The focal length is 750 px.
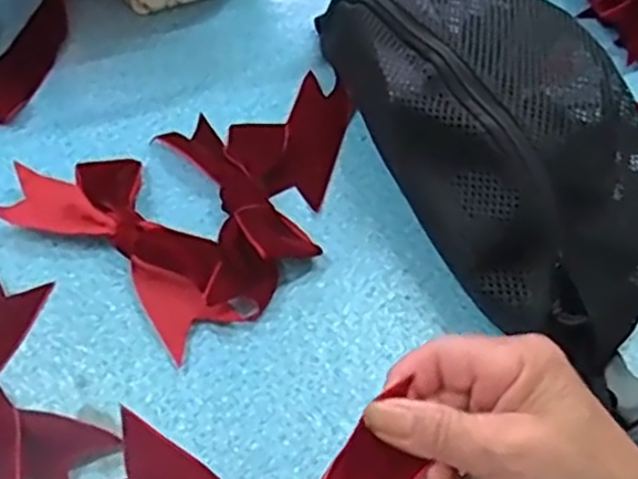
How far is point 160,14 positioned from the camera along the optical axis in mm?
553

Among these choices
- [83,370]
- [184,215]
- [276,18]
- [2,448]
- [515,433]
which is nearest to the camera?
[515,433]

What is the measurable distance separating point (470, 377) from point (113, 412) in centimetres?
18.0

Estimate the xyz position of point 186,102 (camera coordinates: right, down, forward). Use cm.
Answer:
(-8.9, -9.2, 50.1)

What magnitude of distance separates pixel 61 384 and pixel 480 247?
228 millimetres

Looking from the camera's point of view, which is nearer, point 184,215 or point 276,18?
point 184,215

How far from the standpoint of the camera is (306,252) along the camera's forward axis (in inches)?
16.83

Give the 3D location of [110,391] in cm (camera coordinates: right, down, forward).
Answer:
(-10.7, 7.8, 38.6)

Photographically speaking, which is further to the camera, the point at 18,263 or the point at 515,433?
the point at 18,263

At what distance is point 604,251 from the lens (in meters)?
0.388

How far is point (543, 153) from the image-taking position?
1.247 ft

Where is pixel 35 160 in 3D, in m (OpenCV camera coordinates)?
(-0.178, -0.049, 0.471)

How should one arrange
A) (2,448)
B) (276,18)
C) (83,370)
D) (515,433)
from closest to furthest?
(515,433), (2,448), (83,370), (276,18)

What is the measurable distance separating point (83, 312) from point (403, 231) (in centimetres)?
18.7

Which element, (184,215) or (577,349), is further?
(184,215)

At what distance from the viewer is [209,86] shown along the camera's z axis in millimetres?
512

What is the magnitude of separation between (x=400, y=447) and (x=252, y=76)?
299 mm

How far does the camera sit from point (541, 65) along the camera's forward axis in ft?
1.367

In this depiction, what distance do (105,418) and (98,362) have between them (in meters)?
0.034

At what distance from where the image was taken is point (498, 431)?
0.965 ft

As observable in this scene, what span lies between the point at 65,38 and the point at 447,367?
14.74 inches

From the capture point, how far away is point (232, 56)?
1.732 ft

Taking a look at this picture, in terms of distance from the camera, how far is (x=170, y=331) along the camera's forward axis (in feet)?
1.321
